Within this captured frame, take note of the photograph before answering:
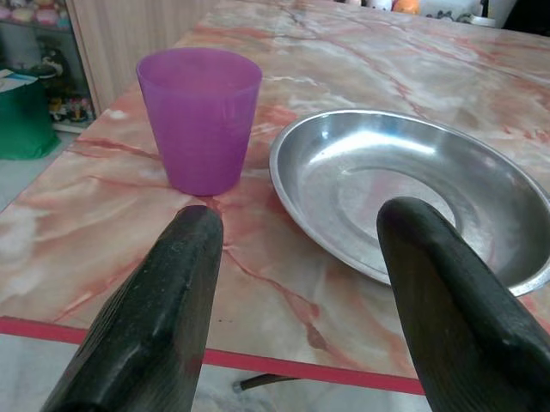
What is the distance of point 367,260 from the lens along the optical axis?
217mm

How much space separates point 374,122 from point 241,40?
31.6cm

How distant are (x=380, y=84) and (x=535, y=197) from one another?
26.3 centimetres

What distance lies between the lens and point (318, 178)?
264 mm

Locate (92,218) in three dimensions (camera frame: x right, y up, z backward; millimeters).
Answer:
(-118, -9, -221)

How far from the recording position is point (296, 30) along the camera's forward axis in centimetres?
60.0

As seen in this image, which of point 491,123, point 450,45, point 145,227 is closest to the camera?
point 145,227

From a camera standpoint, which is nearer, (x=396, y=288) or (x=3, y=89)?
(x=396, y=288)

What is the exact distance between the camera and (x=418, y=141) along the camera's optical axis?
0.30 m

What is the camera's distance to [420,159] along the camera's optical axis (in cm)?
29.4

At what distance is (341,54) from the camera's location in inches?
20.82

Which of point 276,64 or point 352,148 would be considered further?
point 276,64

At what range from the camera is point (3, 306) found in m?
0.17

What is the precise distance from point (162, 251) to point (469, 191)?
10.35 inches

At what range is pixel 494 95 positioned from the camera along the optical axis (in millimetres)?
475

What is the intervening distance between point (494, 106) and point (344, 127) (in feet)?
0.90

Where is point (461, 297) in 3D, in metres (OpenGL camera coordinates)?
(0.034, -0.017, -0.064)

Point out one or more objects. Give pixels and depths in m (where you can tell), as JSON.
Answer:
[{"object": "plate", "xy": [413, 194]}, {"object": "cup", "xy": [199, 118], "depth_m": 0.197}]
